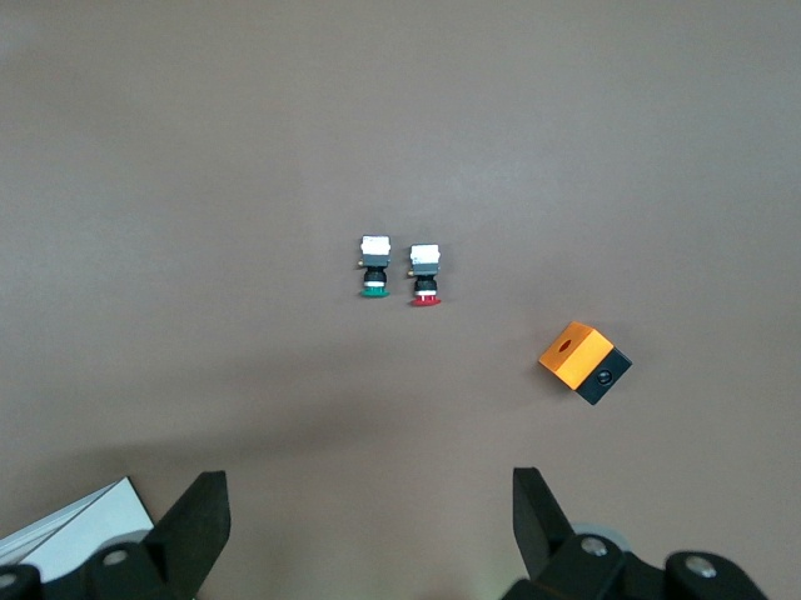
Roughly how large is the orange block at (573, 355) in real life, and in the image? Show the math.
True size: about 7.0 cm
Edge pixels: (557, 374), (596, 331)
Size in the image = sqrt((596 - 557)^2 + (374 - 331)^2) = 58 px
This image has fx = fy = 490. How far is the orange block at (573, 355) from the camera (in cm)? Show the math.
Depth = focal length * true size / size in the image = 490 * 7.0 / 58 = 59.1 cm
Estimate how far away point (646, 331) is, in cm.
65.2
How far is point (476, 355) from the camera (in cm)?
65.4
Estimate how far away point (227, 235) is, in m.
0.64
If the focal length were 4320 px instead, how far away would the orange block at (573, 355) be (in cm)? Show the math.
Depth = focal length * true size / size in the image = 4320 * 7.0 / 58 = 521.4 cm
